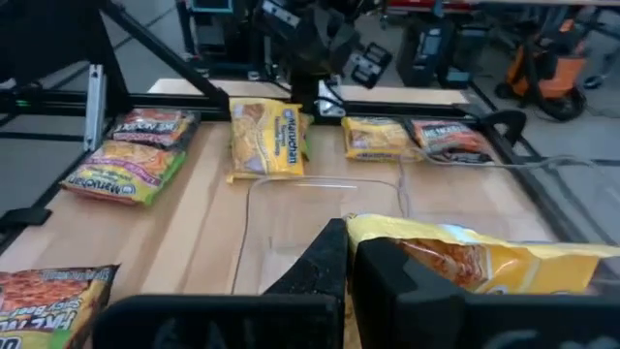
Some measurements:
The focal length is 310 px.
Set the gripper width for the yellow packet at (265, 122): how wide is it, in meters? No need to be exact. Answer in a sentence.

From the image, the width of the yellow packet at (265, 122) is estimated at 0.11 meters.

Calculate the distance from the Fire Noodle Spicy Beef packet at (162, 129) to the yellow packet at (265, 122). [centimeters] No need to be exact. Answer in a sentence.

From the Fire Noodle Spicy Beef packet at (162, 129) to the yellow packet at (265, 122) it is 19 centimeters.

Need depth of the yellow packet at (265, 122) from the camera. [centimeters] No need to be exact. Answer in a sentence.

The camera is separated from the yellow packet at (265, 122) by 50 centimeters.

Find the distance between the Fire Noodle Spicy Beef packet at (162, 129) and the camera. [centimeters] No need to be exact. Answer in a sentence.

The Fire Noodle Spicy Beef packet at (162, 129) appears at a camera distance of 54 centimeters.

